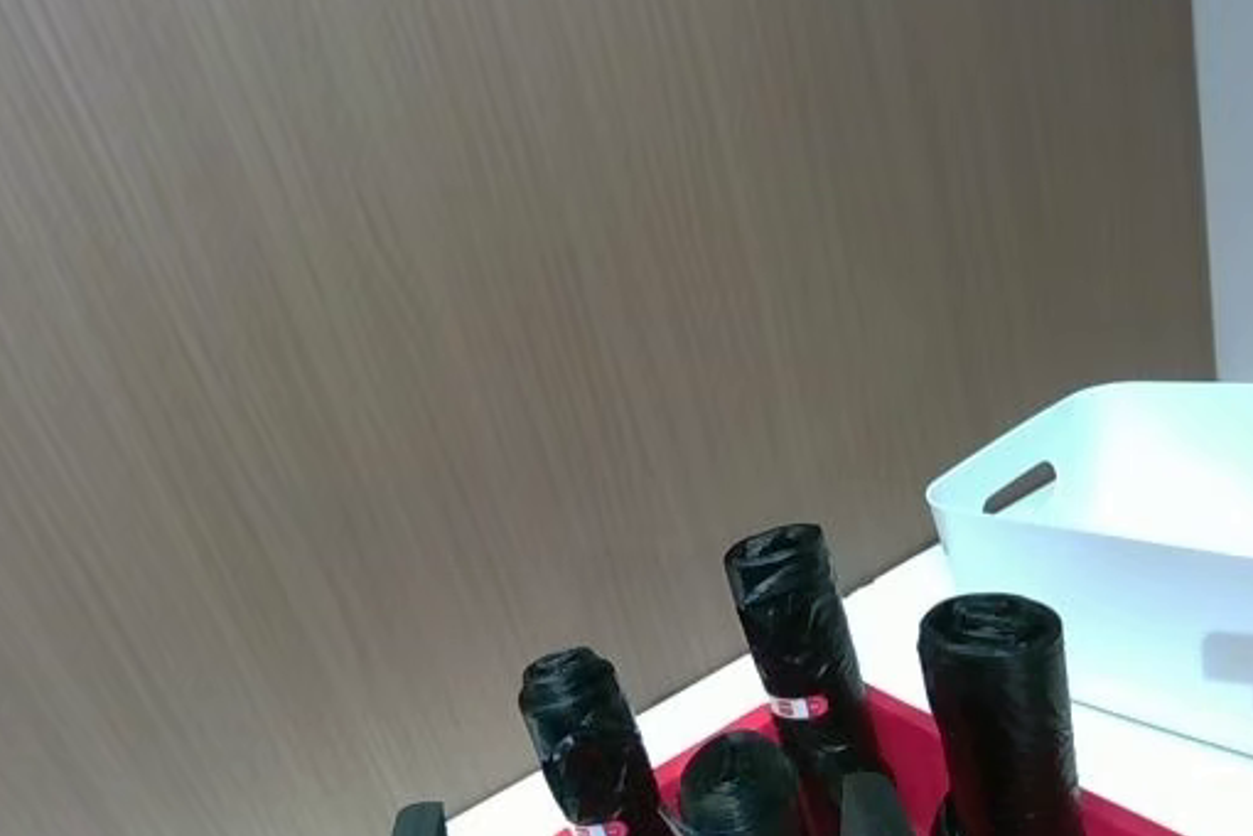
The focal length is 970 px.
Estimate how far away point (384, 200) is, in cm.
52.0
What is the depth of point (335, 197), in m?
0.509
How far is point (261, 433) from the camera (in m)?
0.514
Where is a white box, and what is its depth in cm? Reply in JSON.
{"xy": [1217, 473], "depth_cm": 59.6}
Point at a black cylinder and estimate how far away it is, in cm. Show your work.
Pixel: (991, 650)
Opposite edges: (946, 807), (1078, 791)
Size in pixels = sqrt((1078 - 946)^2 + (807 - 791)^2) = 133 px
True size: about 4.6 cm
Distance from the camera = focal length * true size / size in pixels = 970 * 4.6 / 133 = 33.5 cm
